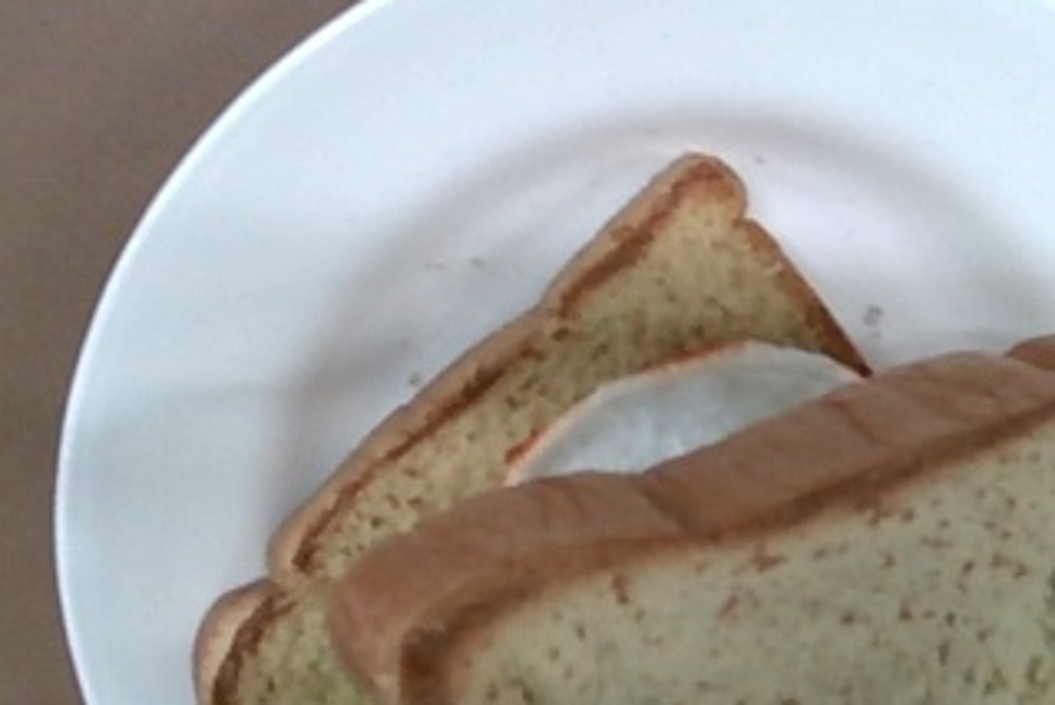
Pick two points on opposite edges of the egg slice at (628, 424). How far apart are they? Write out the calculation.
True size ≈ 5.9 cm
Edge pixels: (512, 464), (829, 358)
Apparent size = sqrt((829 - 512)^2 + (464 - 358)^2) = 334 px
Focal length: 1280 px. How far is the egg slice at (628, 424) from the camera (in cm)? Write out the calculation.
Distance from the camera = focal length * true size / apparent size = 1280 * 5.9 / 334 = 22.6 cm
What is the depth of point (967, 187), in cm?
23.1
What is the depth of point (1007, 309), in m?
0.243
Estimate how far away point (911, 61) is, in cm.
21.6
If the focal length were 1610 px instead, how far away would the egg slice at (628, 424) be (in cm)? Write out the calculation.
Distance from the camera = focal length * true size / apparent size = 1610 * 5.9 / 334 = 28.4 cm
